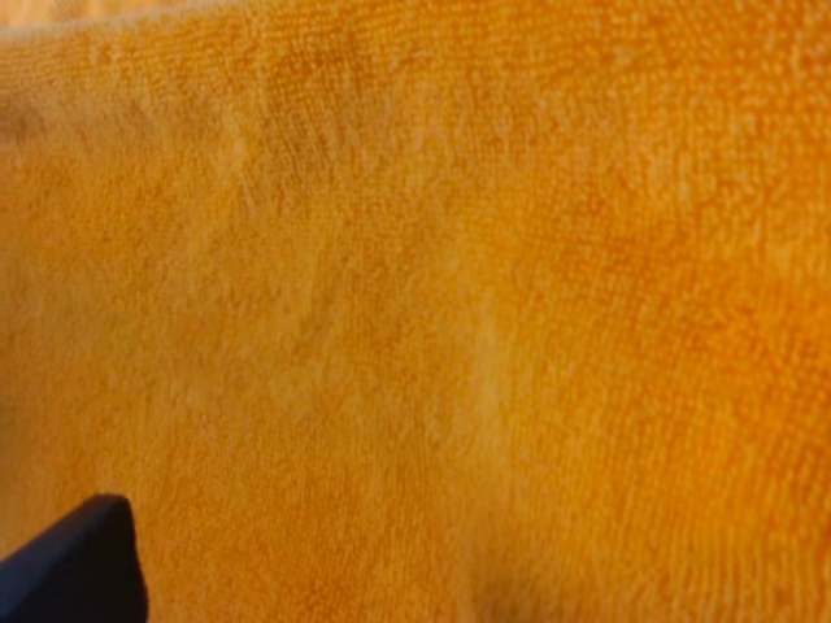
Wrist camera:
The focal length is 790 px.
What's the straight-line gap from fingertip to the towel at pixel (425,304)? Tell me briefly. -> I'd put it at 3.5 centimeters.
